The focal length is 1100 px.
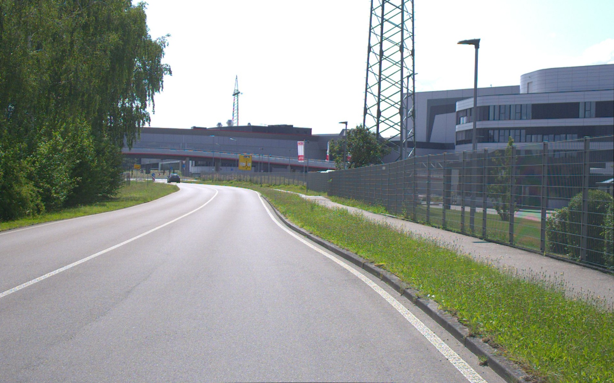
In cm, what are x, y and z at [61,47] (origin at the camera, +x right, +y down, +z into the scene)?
(-1062, -610, 4783)

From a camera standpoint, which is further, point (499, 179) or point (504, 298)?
point (499, 179)

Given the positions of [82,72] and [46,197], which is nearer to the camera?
[46,197]

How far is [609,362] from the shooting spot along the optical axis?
25.9 feet

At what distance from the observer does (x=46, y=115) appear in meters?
46.8

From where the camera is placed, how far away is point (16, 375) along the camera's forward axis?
27.8 feet

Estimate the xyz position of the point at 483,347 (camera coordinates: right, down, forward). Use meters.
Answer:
(1.51, 1.34, 9.27)

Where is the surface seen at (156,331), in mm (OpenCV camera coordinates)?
(-1451, 1395, 10708)

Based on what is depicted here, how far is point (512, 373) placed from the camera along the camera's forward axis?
26.5 ft

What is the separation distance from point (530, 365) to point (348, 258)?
1204 cm

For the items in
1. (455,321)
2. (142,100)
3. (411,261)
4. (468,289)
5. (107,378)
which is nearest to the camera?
(107,378)

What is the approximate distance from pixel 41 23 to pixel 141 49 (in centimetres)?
1873

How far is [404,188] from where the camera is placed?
134 ft

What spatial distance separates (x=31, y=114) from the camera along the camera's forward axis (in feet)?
131

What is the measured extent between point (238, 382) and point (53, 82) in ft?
135

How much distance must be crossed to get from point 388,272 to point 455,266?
1.01 m

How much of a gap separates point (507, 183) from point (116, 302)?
1319 cm

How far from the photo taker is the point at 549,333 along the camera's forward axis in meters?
8.93

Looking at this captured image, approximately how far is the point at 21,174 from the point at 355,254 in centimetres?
1906

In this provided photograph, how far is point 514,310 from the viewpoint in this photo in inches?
411

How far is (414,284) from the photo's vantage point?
14270 mm

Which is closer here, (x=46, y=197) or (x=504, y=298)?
(x=504, y=298)

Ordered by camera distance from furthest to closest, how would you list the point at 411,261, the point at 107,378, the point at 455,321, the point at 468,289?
the point at 411,261 → the point at 468,289 → the point at 455,321 → the point at 107,378
